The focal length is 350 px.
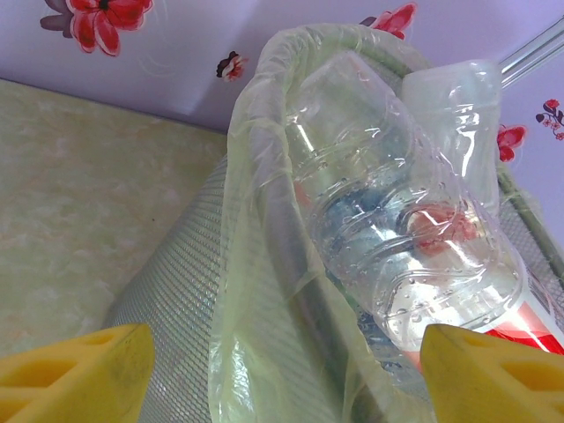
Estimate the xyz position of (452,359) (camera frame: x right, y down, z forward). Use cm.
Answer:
(3.8, 3.3, 7.7)

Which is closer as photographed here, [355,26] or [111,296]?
[355,26]

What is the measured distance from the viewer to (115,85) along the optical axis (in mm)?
411

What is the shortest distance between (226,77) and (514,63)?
1.677 ft

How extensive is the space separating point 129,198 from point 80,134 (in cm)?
8.8

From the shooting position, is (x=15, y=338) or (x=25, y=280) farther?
(x=25, y=280)

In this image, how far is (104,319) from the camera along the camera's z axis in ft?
0.99

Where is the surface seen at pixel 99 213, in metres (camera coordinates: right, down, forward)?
(-0.183, 0.002, 0.344)

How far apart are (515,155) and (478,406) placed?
671 millimetres

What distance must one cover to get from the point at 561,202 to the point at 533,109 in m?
0.17

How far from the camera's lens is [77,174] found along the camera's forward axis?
1.145 feet

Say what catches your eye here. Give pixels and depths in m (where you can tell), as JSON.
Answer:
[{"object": "clear bottle", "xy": [397, 212]}, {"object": "wall", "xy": [176, 92], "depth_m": 0.450}]

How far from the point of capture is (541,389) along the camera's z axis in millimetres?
67

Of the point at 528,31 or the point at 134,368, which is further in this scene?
the point at 528,31

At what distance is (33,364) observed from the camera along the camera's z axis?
7.0 cm

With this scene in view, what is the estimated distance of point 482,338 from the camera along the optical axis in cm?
7.9

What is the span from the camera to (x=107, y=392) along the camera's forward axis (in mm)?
72

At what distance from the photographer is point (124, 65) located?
1.288 feet
